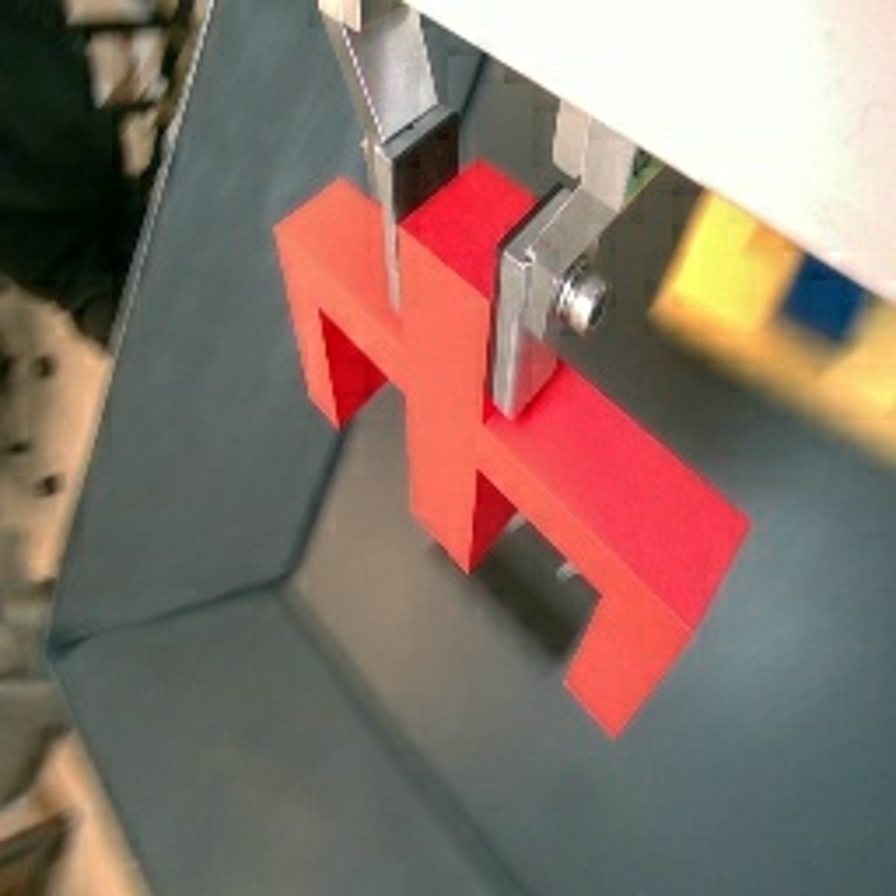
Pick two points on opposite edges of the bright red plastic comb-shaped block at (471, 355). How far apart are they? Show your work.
Real span ≈ 15.4 cm
Endpoints: (327, 191), (701, 617)
Span in the image = √((701 − 327)² + (617 − 191)²) = 567 px
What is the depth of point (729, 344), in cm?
33.2
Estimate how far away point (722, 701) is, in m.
0.366
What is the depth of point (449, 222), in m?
0.135
